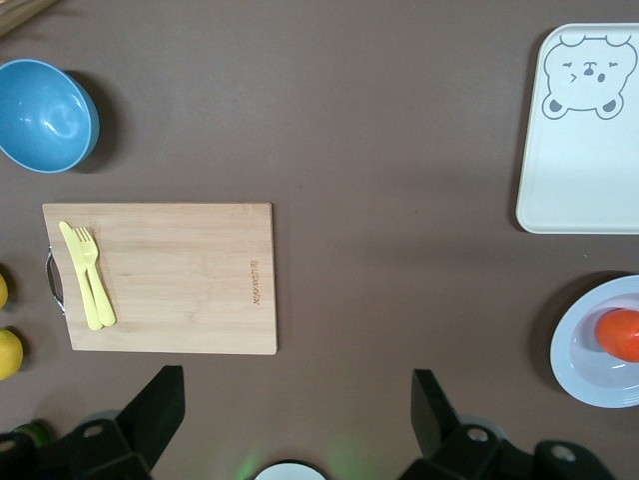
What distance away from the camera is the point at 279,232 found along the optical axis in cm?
56.6

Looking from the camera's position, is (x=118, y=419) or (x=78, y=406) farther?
(x=78, y=406)

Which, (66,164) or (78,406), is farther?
(78,406)

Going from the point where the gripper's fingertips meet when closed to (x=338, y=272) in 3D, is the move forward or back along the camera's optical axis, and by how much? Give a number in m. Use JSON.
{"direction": "forward", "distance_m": 0.417}

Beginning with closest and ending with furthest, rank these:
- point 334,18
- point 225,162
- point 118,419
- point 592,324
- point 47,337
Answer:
point 118,419 → point 334,18 → point 225,162 → point 592,324 → point 47,337

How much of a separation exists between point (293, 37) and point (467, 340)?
1.664 ft

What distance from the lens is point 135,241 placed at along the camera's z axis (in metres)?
0.56

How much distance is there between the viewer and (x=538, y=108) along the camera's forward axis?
50.8cm

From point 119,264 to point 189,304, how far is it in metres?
0.12

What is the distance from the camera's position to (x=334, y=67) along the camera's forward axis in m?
0.50

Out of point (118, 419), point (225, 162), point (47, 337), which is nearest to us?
point (118, 419)

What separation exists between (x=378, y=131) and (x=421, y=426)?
0.45 m

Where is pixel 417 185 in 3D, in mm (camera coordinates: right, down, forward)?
(134, -82, 543)

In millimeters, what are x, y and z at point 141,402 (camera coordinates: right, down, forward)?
(-58, 50, 123)

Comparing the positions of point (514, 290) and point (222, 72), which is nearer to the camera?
point (222, 72)

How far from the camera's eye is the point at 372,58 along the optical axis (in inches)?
19.67

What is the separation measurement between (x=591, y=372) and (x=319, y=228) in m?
0.48

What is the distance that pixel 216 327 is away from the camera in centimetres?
59.8

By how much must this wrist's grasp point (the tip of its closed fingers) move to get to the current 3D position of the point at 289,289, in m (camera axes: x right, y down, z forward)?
(-0.041, 0.006, 0.425)

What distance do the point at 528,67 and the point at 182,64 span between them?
1.486 ft

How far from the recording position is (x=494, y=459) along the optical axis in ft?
0.32

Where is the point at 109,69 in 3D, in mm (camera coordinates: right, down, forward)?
(-285, -233, 512)

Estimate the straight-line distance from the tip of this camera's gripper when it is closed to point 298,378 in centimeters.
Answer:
49.5

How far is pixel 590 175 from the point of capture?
0.53 metres

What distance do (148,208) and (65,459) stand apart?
19.54 inches

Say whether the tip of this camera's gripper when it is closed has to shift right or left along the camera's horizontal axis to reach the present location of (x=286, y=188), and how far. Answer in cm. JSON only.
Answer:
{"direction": "left", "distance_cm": 4.1}

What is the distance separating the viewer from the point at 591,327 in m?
0.58
